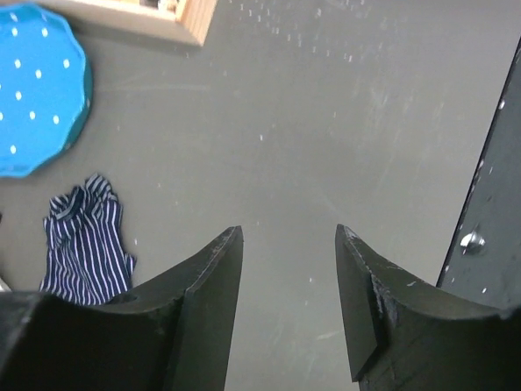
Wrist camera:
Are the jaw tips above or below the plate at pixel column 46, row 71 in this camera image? Below
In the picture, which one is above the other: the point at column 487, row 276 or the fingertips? The fingertips
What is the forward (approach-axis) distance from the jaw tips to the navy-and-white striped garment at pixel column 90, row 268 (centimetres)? 7.7 cm
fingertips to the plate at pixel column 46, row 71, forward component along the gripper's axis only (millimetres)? 264 mm
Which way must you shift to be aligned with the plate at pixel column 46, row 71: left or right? Left
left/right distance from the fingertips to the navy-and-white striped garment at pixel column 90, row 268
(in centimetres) Left by 19.8 cm
